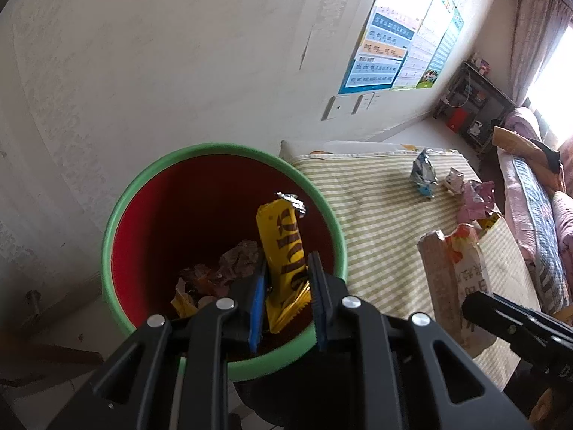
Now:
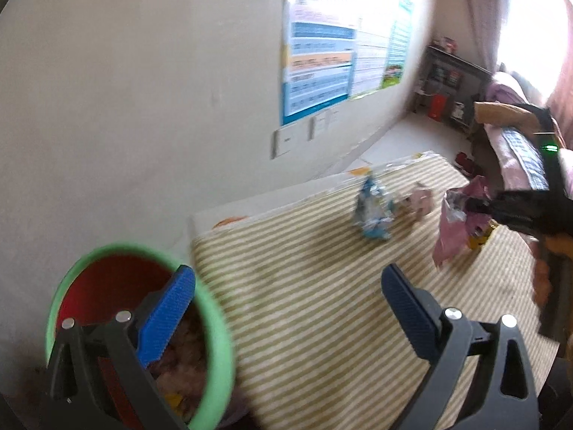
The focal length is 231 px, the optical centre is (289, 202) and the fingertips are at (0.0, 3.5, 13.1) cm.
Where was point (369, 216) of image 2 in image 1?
[424, 177]
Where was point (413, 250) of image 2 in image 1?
[446, 212]
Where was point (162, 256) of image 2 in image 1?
[282, 161]
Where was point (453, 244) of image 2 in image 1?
[474, 216]
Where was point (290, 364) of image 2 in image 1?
[375, 268]
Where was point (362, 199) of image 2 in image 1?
[418, 164]
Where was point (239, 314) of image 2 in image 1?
[339, 222]
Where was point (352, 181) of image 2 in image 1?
[405, 152]
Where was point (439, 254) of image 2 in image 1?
[465, 219]
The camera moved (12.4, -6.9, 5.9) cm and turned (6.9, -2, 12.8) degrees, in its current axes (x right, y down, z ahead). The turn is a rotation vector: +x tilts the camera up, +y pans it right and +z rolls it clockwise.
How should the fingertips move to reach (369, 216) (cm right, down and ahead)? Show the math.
In image 1: (424, 177)
Lens distortion: too large to triangulate
Depth by eye ≈ 26.8 cm
Right of the camera ≈ 9.7 cm
Down from the camera ≈ 1.7 cm
From the fingertips = (right, down, depth) - fingertips = (9.7, 1.7, 26.8) - (0.0, 3.5, 13.1) = (9.7, -1.8, 13.7) cm
Between the fingers? no
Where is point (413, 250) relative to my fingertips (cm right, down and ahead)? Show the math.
In image 1: (446, 212)
Lens distortion: too large to triangulate
Depth by eye ≈ 27.0 cm
Right of the camera ≈ 16.5 cm
Down from the camera ≈ 6.4 cm
From the fingertips = (right, down, depth) - fingertips = (16.5, 6.4, 27.0) - (0.0, 3.5, 13.1) = (16.5, 2.9, 13.9) cm
Between the fingers? no
